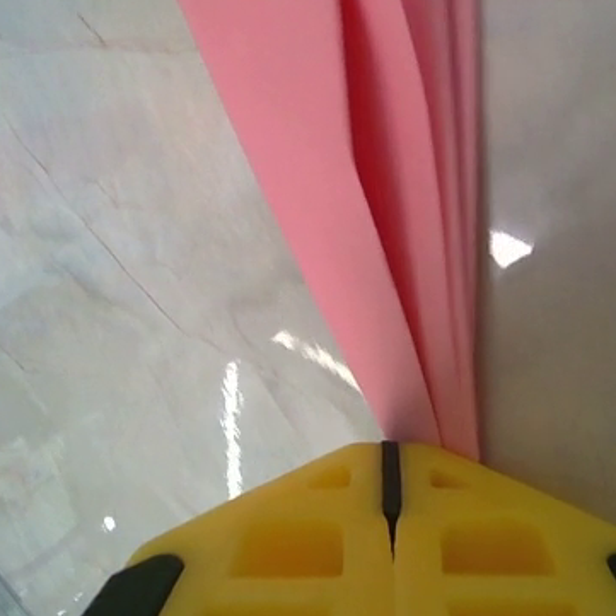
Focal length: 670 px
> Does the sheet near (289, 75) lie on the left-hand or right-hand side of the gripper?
left
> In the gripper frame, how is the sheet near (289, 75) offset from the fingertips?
left: 0.5 inches, then up: 2.1 inches, then forward: 0.5 inches
